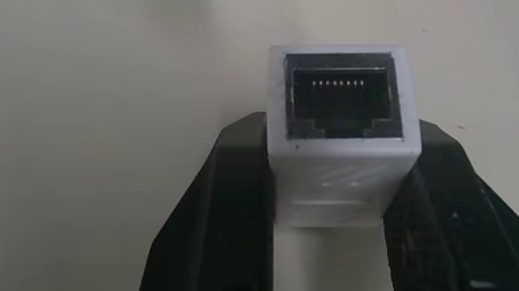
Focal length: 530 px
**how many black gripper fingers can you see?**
Two

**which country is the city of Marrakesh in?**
Marrakesh is in Morocco.

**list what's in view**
A white block with a network-style socket, two black gripper fingers and a pale surface.

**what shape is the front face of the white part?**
It's roughly square with slightly rounded corners.

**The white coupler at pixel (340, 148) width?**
0.021 metres

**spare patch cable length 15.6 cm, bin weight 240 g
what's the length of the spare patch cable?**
15.6 cm

